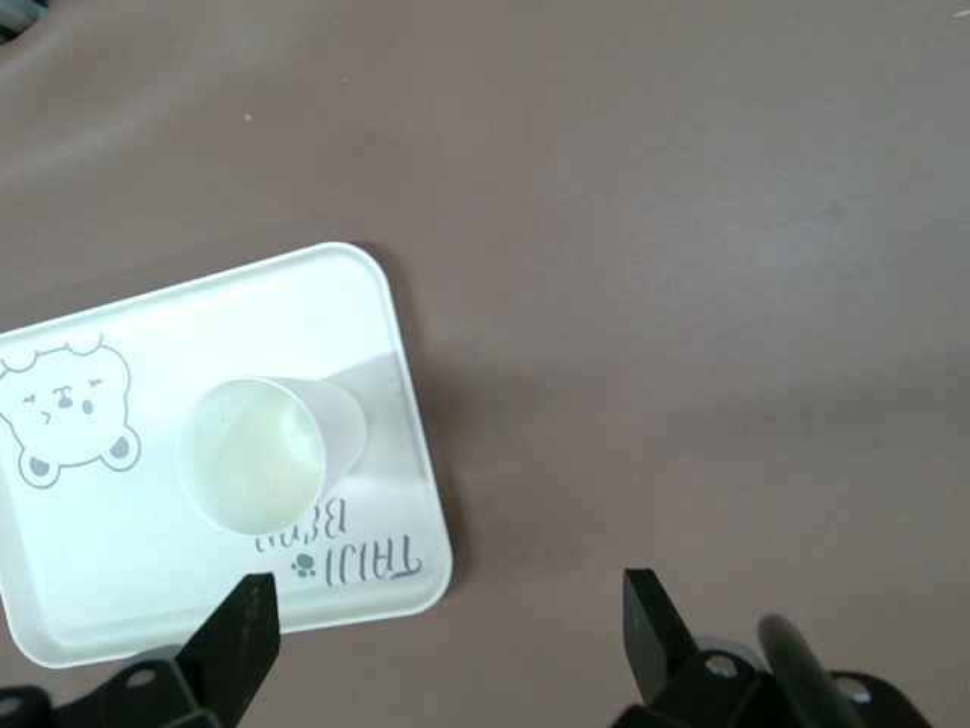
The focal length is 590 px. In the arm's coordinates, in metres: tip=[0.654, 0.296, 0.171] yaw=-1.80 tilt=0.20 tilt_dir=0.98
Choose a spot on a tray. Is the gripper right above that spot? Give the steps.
Tray: pixel (112, 561)
Spot straight below the gripper: (523, 456)
Gap right in the image ~ -0.273 m
Gap up in the image ~ -0.077 m
Image right, in the arm's axes = (cos(yaw), sin(yaw)) = (cos(-1.80), sin(-1.80)) = (-0.227, -0.974)
Image up, in the arm's axes = (-sin(yaw), cos(yaw)) = (0.974, -0.227)
Move = gap right * image right + gap up * image up = -0.273 * (-0.227, -0.974) + (-0.077) * (0.974, -0.227) = (-0.013, 0.283) m
New position = tip + move = (0.654, 0.296) + (-0.013, 0.283) = (0.641, 0.579) m
Length of the move = sqrt((-0.013)**2 + 0.283**2) = 0.283 m
Lined up (within 0.02 m)? 0.283 >= 0.02, so no
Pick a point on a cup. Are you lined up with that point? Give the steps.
Cup: pixel (267, 443)
Spot straight below the gripper: (523, 456)
Gap right in the image ~ -0.143 m
Gap up in the image ~ 0.009 m
Image right, in the arm's axes = (cos(yaw), sin(yaw)) = (cos(-1.80), sin(-1.80)) = (-0.227, -0.974)
Image up, in the arm's axes = (-sin(yaw), cos(yaw)) = (0.974, -0.227)
Move = gap right * image right + gap up * image up = -0.143 * (-0.227, -0.974) + 0.009 * (0.974, -0.227) = (0.041, 0.137) m
New position = tip + move = (0.654, 0.296) + (0.041, 0.137) = (0.695, 0.433) m
Length of the move = sqrt(0.041**2 + 0.137**2) = 0.143 m
Lined up (within 0.02 m)? 0.143 >= 0.02, so no
